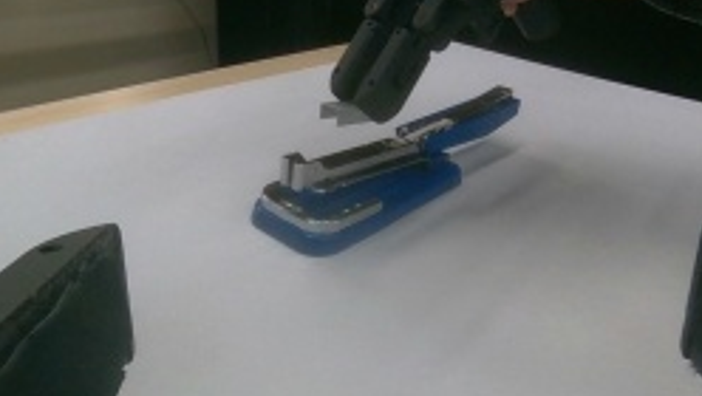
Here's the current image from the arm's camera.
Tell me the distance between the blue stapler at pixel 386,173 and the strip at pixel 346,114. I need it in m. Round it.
About 0.06 metres apart.
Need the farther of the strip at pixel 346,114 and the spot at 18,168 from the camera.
That would be the spot at 18,168.
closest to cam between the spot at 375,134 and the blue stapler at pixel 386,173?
The blue stapler at pixel 386,173 is closest.
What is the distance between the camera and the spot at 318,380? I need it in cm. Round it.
It's roughly 23 centimetres from the lens.
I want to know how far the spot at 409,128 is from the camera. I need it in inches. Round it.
Close to 15 inches.
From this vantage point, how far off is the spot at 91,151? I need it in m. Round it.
The spot at 91,151 sits about 0.39 metres away.
